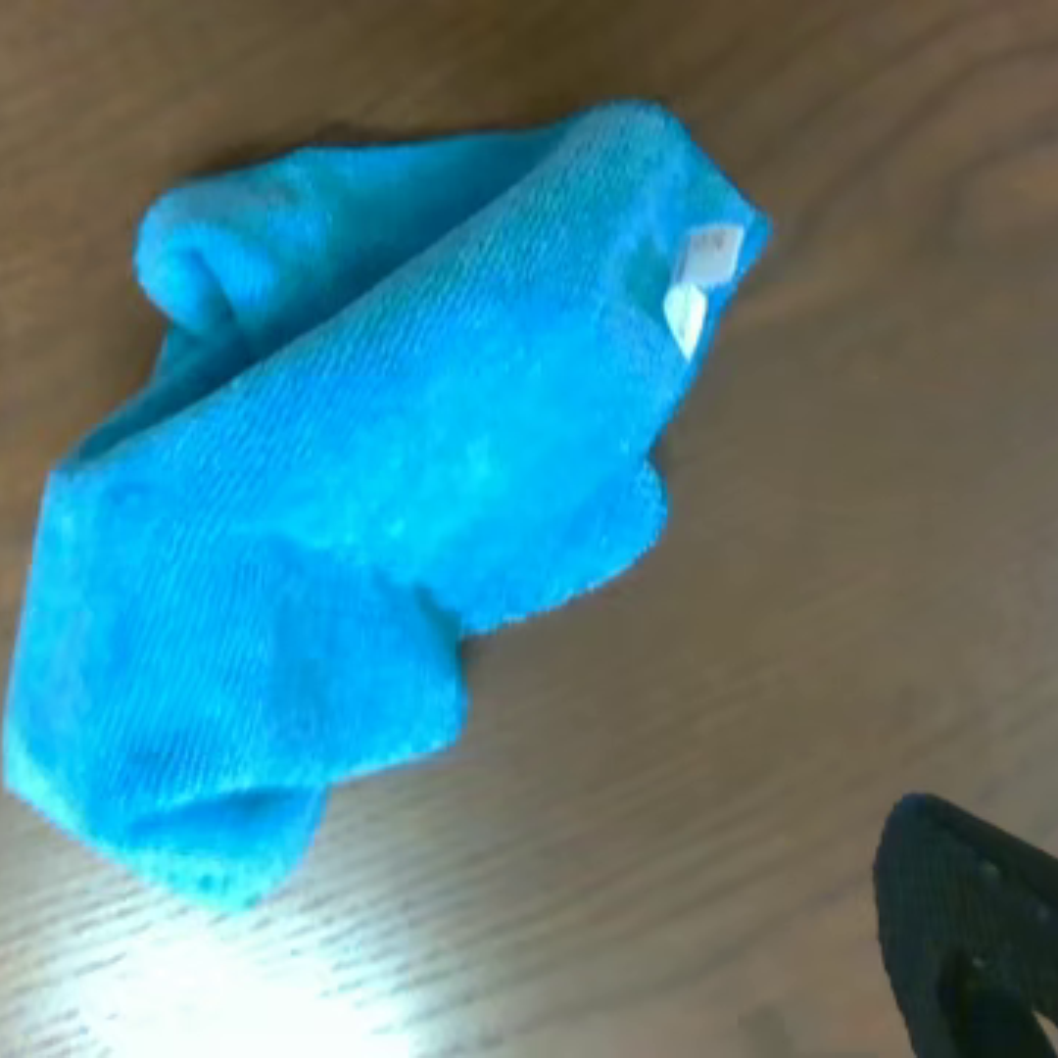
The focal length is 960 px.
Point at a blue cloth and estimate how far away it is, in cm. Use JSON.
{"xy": [489, 277], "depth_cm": 20.1}
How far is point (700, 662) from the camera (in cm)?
26.0
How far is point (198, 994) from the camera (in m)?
0.268
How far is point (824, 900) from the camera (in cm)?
26.2
